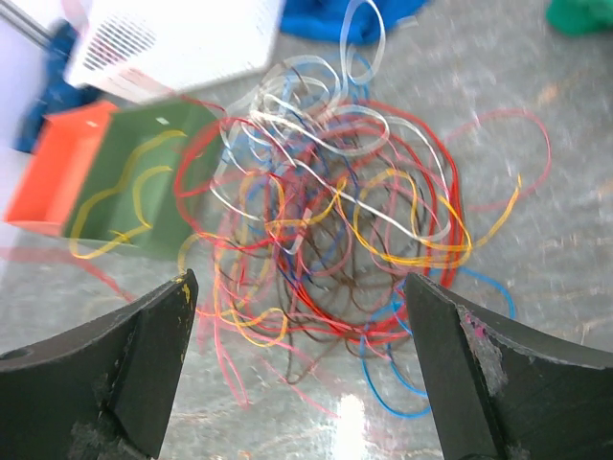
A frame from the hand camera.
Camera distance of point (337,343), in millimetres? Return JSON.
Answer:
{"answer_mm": 334}
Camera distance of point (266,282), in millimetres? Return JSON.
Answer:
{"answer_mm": 392}
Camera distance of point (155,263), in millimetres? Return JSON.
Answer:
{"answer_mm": 482}
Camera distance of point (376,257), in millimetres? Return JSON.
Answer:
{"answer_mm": 346}
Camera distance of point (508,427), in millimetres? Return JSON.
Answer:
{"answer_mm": 76}
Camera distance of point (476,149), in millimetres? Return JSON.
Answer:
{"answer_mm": 341}
